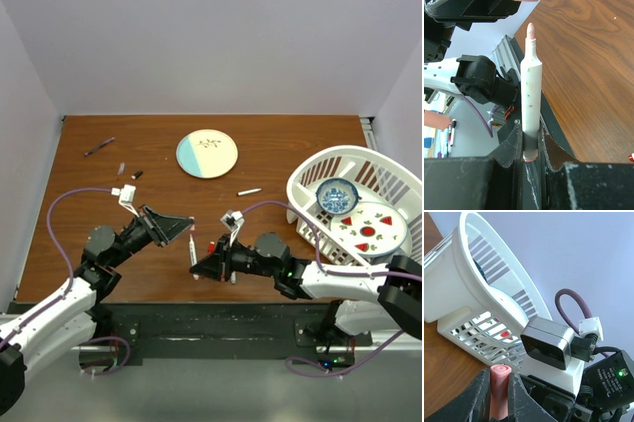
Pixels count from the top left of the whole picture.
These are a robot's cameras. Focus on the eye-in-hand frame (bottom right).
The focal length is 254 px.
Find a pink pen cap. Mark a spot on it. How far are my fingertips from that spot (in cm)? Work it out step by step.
Where the fingertips would meet: pixel (499, 377), depth ≈ 14.8 cm
Pink pen cap: pixel (499, 377), depth ≈ 13.4 cm
Ahead = object depth - fingertip depth = 13.4 - 14.8 = -1.4 cm
Right of the fingertips ≈ 0.1 cm
Down from the fingertips ≈ -0.2 cm
Total distance = sqrt(ahead^2 + right^2 + down^2) = sqrt((-1.4)^2 + 0.1^2 + (-0.2)^2) = 1.4 cm
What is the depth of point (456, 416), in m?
0.082
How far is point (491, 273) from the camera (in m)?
0.745
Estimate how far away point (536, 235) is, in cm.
75.2
